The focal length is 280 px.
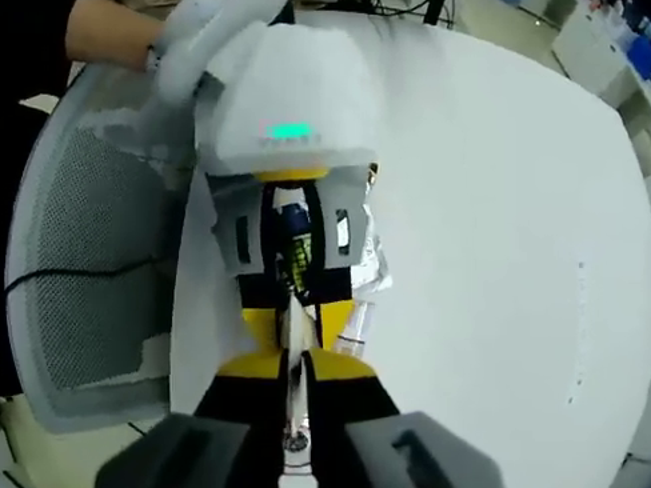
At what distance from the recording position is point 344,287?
165mm

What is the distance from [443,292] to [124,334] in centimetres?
36.5

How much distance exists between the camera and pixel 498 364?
28.2 centimetres

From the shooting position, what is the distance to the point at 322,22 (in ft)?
1.278

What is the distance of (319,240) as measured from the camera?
0.527ft

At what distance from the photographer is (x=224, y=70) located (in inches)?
2.67

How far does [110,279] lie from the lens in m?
0.231

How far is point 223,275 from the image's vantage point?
28.8 centimetres

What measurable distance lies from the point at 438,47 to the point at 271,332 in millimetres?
531

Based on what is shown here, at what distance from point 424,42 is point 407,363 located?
517 millimetres

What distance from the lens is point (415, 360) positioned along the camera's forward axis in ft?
0.921

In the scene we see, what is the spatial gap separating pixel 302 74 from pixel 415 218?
271mm

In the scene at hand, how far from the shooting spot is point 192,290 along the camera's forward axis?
282 millimetres

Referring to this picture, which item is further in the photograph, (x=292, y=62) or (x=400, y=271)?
(x=400, y=271)

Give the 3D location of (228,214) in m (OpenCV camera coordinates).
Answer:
(-0.051, -0.016, 0.142)

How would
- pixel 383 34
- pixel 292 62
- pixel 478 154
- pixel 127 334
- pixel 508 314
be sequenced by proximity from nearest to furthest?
pixel 292 62, pixel 127 334, pixel 508 314, pixel 478 154, pixel 383 34

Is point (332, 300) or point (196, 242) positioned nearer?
point (332, 300)

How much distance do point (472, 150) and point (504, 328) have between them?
0.244m

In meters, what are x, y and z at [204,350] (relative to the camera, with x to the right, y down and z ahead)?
(-0.127, 0.117, 0.268)

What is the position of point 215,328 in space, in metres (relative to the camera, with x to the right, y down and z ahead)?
(-0.116, 0.093, 0.275)

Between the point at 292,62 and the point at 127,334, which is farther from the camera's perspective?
the point at 127,334

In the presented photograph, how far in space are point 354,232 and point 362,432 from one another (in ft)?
0.373

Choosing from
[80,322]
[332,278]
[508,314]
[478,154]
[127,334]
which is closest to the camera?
[332,278]
